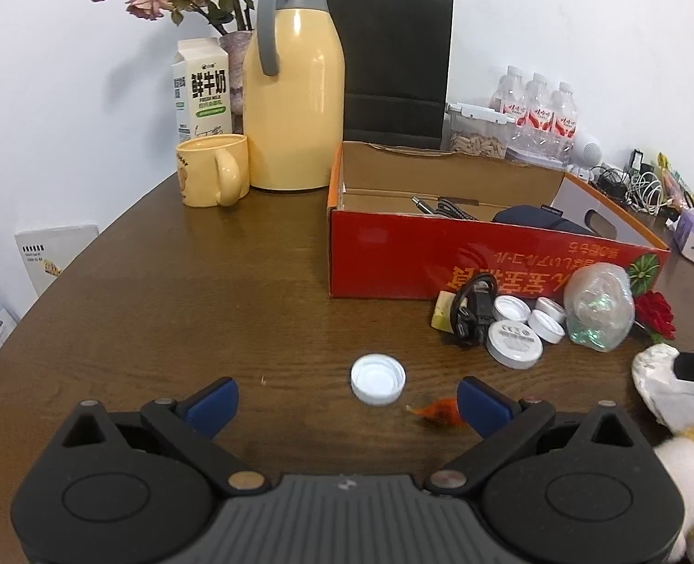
From where the picture was taken, the surface at (607, 95) is about 21.4 inches away.
Between the surface at (149, 143) and the surface at (576, 275), the lens is nearest to the surface at (576, 275).
The surface at (635, 268) is at a depth of 9.2 inches.
The distance between the camera and the surface at (471, 19) comes out to 19.6 inches.
The camera sees the surface at (194, 311) at a depth of 9.5 inches.
In this image, the depth of the surface at (334, 508) is roughly 2.0 inches.
The estimated distance from the surface at (471, 19) to the surface at (576, 275) is 22.9 inches.
The vector from the surface at (194, 311) to the surface at (607, 95) has a length of 35.8 inches.
